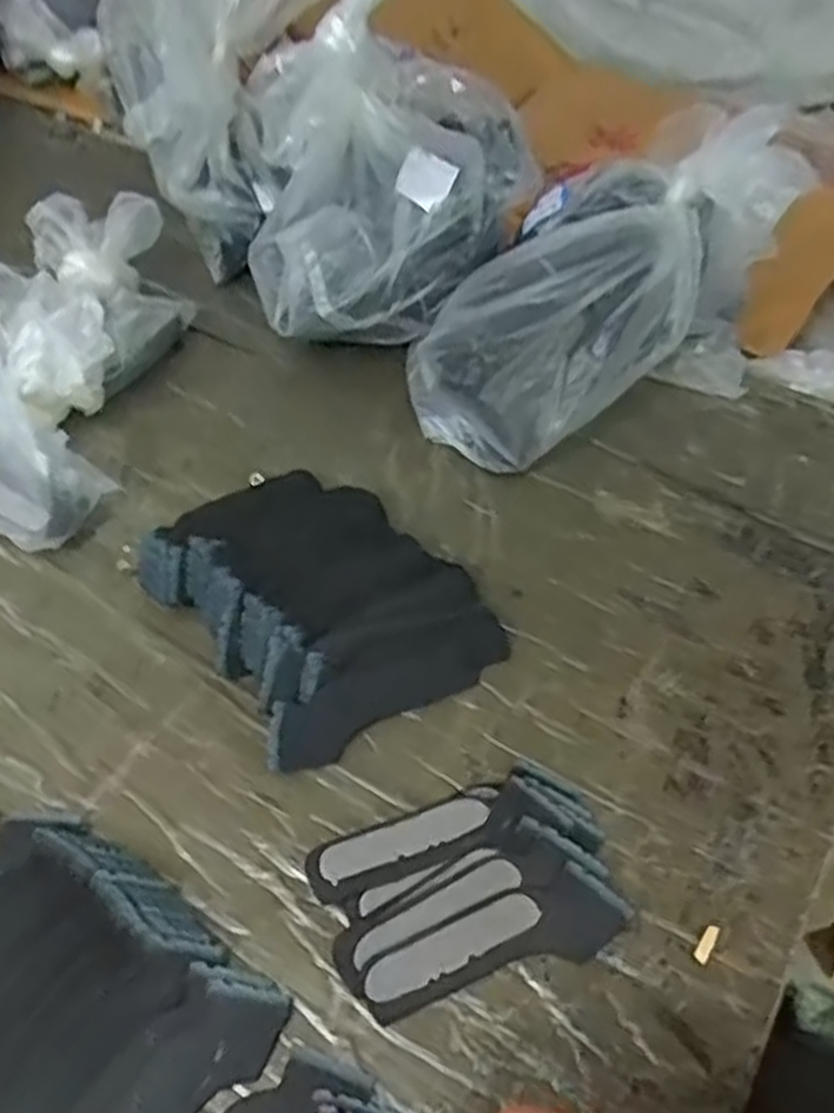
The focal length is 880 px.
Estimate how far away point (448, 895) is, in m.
0.39
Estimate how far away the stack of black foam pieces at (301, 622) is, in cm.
50.2
